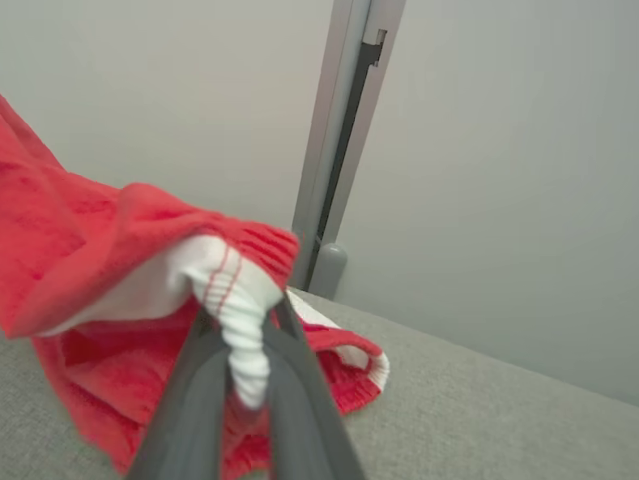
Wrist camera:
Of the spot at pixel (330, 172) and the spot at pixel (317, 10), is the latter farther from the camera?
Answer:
No
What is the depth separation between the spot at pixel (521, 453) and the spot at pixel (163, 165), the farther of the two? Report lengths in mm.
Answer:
349
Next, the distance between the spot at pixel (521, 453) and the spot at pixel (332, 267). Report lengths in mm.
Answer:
371
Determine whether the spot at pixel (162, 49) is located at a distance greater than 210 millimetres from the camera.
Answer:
Yes
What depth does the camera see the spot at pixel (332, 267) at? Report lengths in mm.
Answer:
562
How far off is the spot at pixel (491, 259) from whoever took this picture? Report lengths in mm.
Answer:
498
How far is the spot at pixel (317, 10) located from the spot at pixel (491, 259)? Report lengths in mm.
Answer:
337
